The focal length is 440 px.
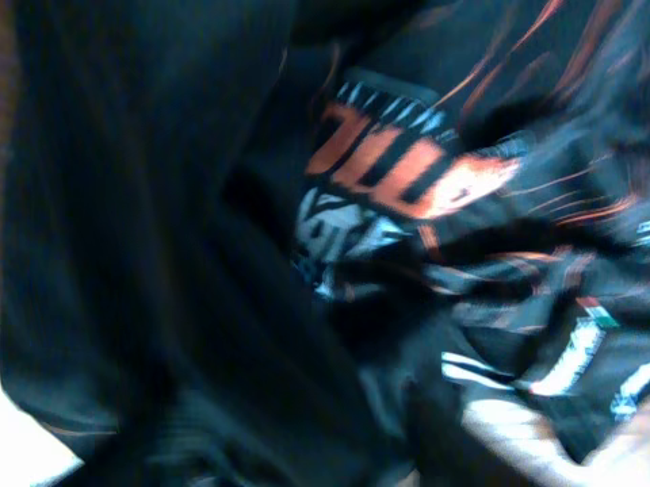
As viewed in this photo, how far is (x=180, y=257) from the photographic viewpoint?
0.099 meters

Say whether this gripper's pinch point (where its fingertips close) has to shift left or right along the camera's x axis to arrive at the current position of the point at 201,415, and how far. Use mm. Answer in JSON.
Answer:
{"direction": "left", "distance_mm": 20}

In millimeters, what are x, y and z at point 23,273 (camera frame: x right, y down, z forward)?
(-66, 7, 91)

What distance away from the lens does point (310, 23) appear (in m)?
0.113

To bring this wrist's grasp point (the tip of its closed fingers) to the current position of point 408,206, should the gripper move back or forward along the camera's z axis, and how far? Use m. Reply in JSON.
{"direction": "forward", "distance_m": 0.045}

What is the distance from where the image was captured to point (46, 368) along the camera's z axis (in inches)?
3.72

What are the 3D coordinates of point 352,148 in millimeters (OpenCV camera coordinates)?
(8, -27, 125)

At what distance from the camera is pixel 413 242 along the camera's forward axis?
149 millimetres

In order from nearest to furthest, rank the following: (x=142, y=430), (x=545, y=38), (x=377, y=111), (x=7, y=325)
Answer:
(x=142, y=430) < (x=7, y=325) < (x=377, y=111) < (x=545, y=38)

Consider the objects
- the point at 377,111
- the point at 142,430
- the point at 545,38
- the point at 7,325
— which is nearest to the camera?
the point at 142,430

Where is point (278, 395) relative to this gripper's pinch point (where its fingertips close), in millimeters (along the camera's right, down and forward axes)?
(-3, 2, 7)

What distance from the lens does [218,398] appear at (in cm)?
9.5

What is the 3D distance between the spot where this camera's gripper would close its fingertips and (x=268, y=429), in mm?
10

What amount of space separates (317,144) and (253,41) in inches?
1.22

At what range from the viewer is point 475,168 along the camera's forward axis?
151 mm

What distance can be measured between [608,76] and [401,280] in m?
0.116

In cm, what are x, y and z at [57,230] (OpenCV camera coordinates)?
(-5.7, -0.3, 9.0)

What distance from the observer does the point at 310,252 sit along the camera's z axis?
0.430ft

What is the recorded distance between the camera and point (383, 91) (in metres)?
0.124

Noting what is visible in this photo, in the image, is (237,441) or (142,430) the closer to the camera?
(142,430)

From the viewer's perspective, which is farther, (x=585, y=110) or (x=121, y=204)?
(x=585, y=110)

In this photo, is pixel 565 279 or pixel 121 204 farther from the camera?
pixel 565 279

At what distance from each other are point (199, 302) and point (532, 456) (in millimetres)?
220

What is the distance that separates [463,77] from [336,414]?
10.6cm

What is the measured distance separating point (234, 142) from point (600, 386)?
0.788 feet

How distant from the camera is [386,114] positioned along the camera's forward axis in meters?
0.126

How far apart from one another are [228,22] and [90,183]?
48mm
